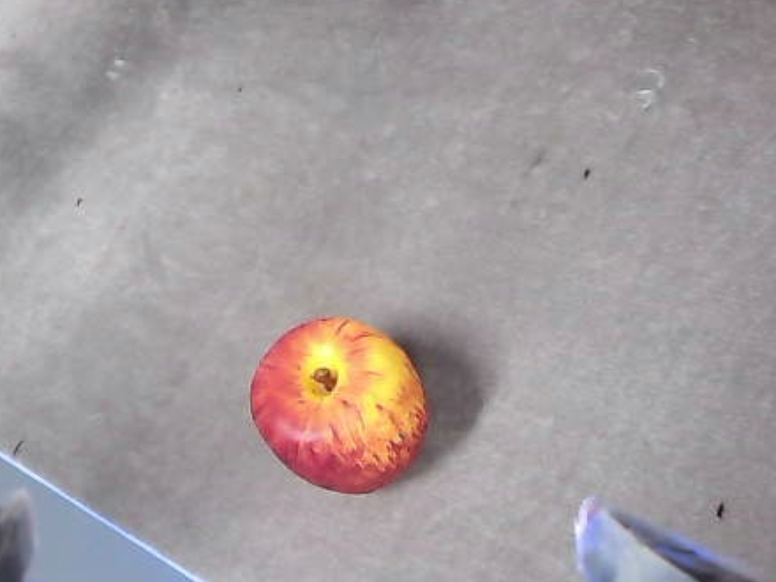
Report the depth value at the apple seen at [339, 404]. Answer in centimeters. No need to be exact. approx. 31 cm
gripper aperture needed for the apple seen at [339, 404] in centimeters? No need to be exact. approx. 8 cm
